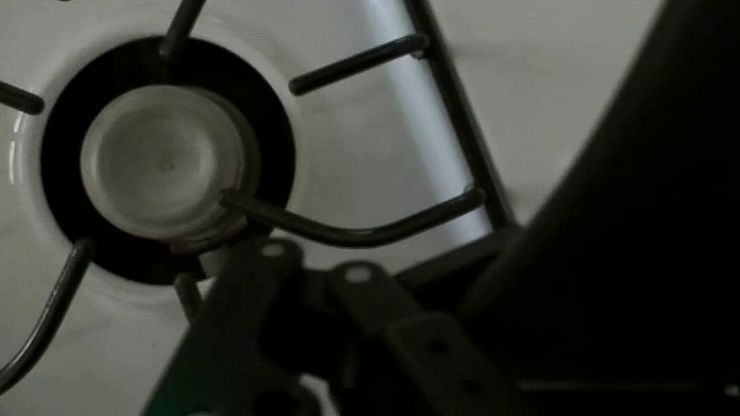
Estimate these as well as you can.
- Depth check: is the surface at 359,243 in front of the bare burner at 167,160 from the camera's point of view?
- Yes
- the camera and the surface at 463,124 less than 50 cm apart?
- Yes
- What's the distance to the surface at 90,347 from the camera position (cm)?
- Roughly 28.1 cm.
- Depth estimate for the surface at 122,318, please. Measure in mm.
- Around 282 mm.
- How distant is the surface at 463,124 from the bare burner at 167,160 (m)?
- Around 0.117 m, point to point.
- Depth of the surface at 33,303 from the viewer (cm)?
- It's about 27.9 cm away.
